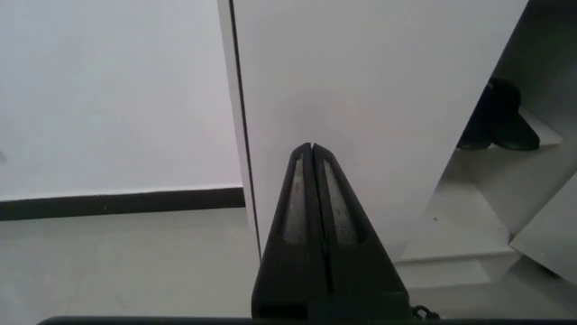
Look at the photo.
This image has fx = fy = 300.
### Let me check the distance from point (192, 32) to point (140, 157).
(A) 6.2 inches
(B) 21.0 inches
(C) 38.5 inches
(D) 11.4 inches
(D) 11.4 inches

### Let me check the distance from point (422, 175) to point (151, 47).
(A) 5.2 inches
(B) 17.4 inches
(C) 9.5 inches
(B) 17.4 inches

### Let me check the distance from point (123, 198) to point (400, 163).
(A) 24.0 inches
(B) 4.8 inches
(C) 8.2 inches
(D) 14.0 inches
(A) 24.0 inches

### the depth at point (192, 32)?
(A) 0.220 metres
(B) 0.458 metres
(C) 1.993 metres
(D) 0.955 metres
(B) 0.458 metres

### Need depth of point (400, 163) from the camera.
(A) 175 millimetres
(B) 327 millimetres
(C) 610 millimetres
(B) 327 millimetres

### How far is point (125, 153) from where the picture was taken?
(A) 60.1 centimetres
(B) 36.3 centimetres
(A) 60.1 centimetres

